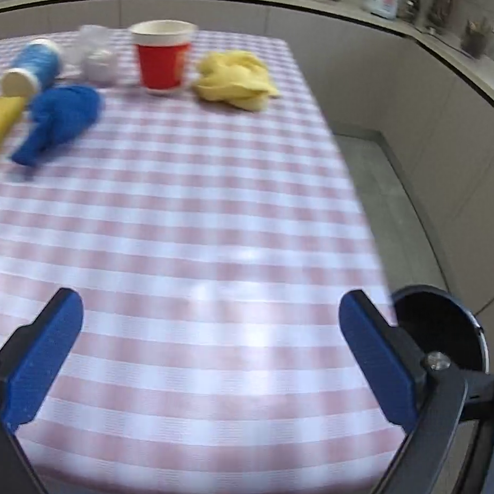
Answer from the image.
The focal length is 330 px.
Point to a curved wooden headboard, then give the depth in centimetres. I can't spot any curved wooden headboard.
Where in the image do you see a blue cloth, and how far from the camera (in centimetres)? x=61, y=121, 26.7 centimetres
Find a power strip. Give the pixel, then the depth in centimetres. This photo doesn't show any power strip.
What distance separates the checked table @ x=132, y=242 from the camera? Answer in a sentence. Judging by eye, the checked table @ x=132, y=242 is 22.2 centimetres from the camera.
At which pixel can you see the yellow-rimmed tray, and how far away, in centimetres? I don't see any yellow-rimmed tray in this image.
